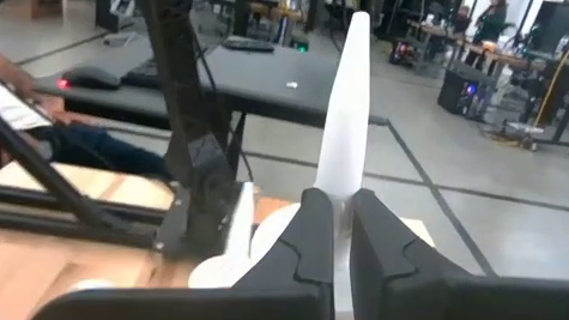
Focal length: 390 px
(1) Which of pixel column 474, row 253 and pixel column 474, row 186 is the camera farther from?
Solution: pixel column 474, row 186
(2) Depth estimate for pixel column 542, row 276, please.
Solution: 7.2 ft
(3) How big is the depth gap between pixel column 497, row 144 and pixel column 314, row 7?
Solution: 11.0 ft
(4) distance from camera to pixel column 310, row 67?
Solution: 3.7 ft
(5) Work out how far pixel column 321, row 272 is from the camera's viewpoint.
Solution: 0.2 ft
